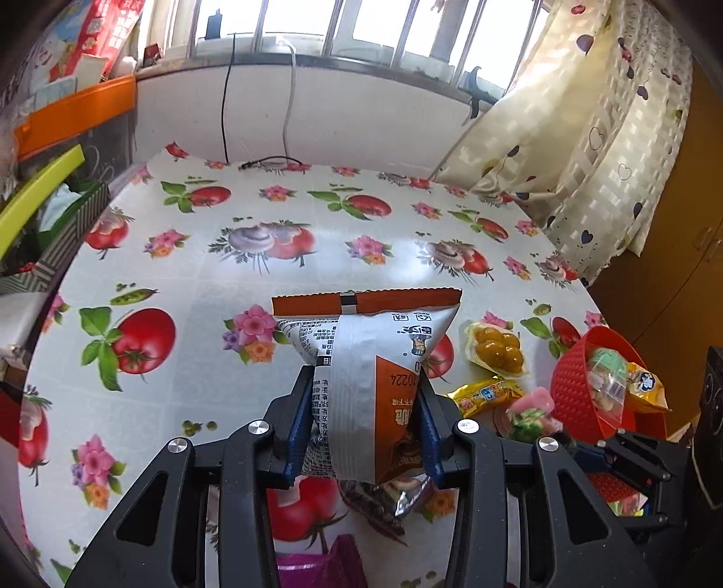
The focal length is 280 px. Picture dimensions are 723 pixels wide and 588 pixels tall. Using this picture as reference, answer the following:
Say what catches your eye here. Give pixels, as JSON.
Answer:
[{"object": "yellow packet", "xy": [646, 385]}]

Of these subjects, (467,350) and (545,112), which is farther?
(545,112)

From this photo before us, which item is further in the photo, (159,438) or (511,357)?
(511,357)

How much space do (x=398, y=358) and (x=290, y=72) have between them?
559mm

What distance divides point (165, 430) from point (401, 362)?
0.17 metres

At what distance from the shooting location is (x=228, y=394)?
0.17 m

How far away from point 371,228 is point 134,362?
31.1cm

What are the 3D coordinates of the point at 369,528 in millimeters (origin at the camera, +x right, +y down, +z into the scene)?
(6, 142, 133)

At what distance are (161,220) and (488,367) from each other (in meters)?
0.41

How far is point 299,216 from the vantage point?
0.34 m

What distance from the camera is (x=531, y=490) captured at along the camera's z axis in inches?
2.12

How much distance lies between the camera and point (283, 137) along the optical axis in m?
0.48

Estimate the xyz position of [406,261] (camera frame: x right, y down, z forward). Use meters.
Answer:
(0.056, -0.050, 0.325)

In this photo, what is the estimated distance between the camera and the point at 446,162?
550 mm

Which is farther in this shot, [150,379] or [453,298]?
[150,379]

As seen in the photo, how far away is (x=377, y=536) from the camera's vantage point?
13.0cm

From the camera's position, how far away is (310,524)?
0.423 ft

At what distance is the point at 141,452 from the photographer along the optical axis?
0.409ft
